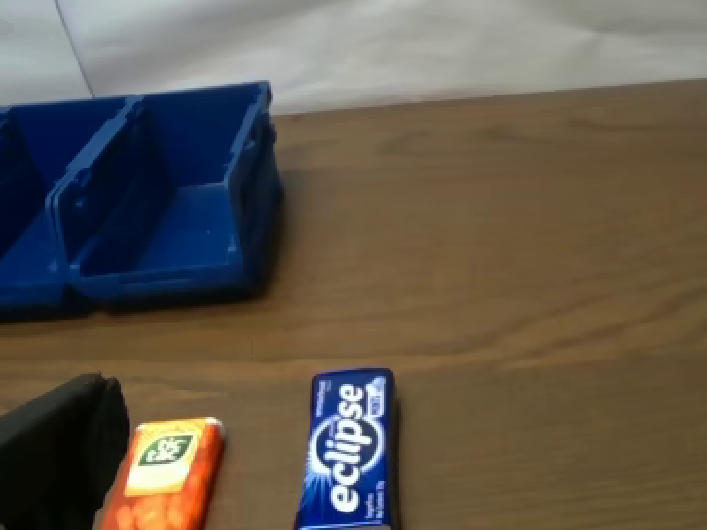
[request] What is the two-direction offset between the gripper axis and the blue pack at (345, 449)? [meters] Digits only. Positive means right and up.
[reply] [-0.035, -0.144]
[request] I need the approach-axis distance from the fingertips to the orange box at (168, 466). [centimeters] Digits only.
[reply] 10.3
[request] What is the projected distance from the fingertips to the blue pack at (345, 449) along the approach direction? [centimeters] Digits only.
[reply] 10.4
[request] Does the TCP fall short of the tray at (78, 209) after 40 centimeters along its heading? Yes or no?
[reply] No.
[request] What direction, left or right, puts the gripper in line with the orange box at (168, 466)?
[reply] left
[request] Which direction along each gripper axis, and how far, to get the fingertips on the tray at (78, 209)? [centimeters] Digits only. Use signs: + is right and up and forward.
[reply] [-20.1, -10.8, 23.2]
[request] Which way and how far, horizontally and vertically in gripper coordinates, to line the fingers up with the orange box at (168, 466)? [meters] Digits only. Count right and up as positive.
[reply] [-0.111, -0.156]
